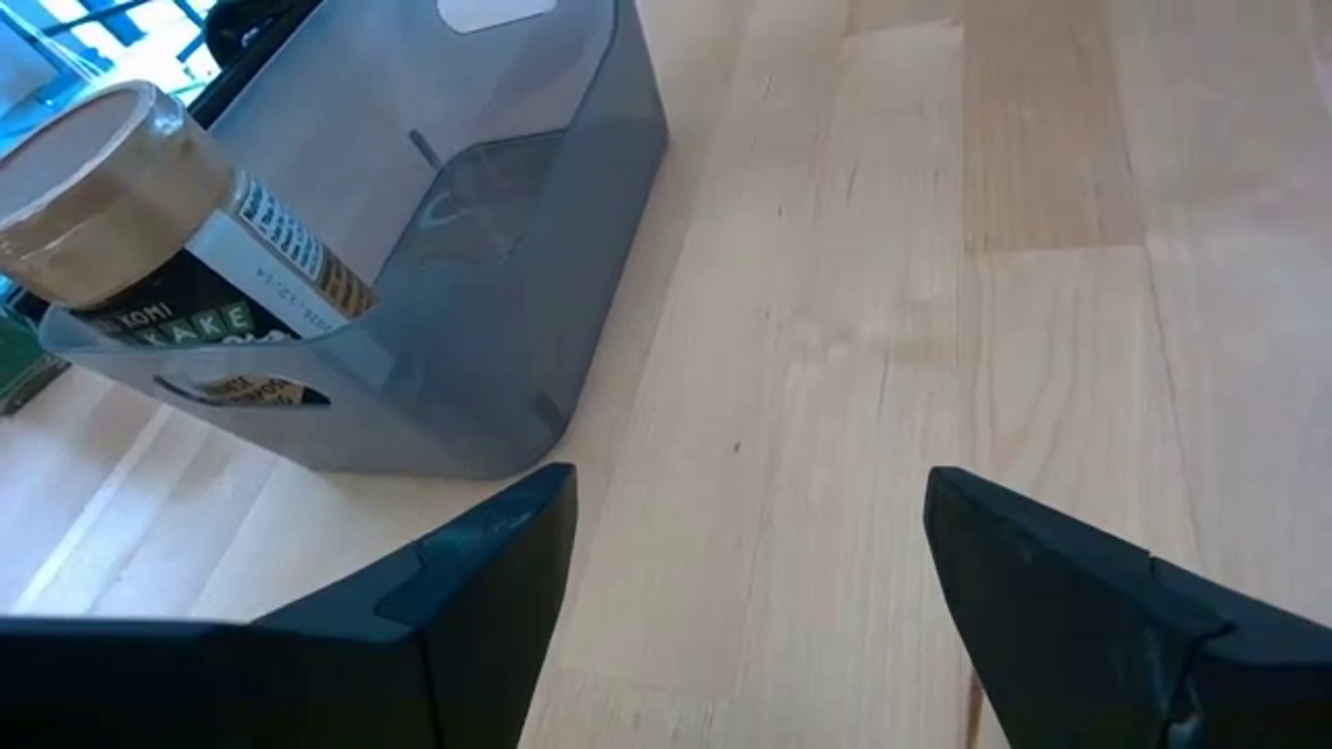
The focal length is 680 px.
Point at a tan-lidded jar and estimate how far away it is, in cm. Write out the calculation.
Location: (150, 238)
Opposite edges: (96, 326), (243, 172)
Apparent span = sqrt((243 - 96)^2 + (326 - 172)^2) = 213 px
True span ≈ 5.4 cm
Distance = focal length * true span / apparent span = 680 * 5.4 / 213 = 17.2 cm
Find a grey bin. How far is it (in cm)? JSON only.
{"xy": [454, 146], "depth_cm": 32.6}
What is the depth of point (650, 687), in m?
0.161
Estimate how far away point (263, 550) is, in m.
0.226
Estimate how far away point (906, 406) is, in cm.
18.2
